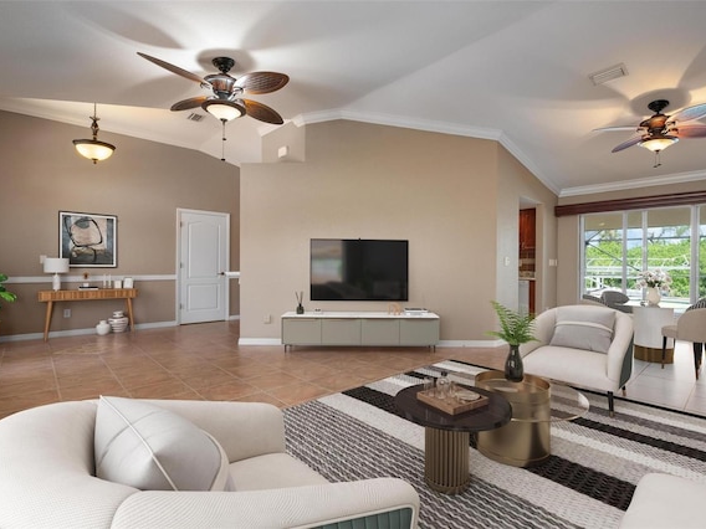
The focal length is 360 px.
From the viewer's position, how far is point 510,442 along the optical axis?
6.78 feet

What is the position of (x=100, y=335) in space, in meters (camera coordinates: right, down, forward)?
(-3.95, 1.12, 5.87)

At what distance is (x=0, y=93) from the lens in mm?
3862

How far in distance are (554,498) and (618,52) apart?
3691mm

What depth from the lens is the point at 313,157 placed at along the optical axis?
512 centimetres

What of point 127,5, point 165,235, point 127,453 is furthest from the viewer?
point 165,235

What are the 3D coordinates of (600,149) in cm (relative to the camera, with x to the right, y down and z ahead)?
(378, -175, 531)

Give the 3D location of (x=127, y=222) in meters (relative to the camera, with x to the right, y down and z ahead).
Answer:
(-3.82, -0.71, 6.34)

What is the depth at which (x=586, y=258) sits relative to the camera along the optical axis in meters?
7.07

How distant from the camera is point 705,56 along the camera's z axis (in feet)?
10.2

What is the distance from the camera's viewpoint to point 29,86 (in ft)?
12.3

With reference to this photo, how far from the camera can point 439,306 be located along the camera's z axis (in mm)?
5031

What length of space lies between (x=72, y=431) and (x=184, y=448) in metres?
0.38

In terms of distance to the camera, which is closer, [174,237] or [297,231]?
[297,231]

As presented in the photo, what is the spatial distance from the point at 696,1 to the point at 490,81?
167cm

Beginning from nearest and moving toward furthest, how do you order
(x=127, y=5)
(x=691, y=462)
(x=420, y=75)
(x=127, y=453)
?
(x=127, y=453) < (x=691, y=462) < (x=127, y=5) < (x=420, y=75)

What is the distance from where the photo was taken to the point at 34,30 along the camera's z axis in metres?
2.89

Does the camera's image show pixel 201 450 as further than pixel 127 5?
No

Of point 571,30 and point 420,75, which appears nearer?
point 571,30

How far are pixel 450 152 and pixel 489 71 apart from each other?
1416 millimetres

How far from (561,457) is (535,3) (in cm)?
323

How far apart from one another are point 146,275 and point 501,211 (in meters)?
6.02

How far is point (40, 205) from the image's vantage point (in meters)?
5.61
